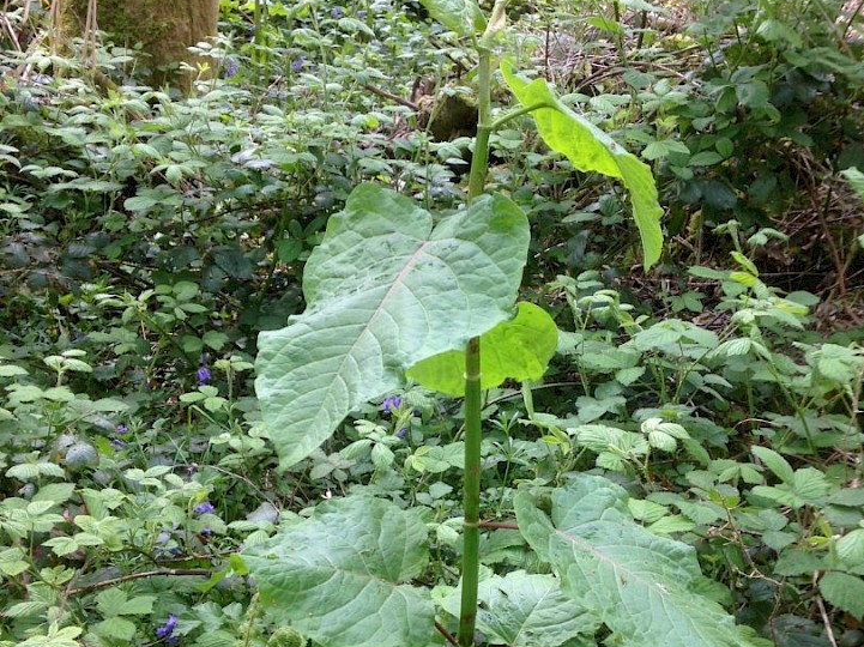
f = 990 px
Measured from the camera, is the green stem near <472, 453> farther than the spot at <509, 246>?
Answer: yep
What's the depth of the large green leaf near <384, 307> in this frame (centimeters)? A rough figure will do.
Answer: 83 centimeters, roughly.
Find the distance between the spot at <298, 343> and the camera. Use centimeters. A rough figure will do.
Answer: It's about 81 centimeters away.
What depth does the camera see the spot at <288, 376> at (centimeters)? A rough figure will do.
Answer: I'd say 80 centimeters.
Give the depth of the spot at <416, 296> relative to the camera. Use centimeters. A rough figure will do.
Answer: 84 centimeters.
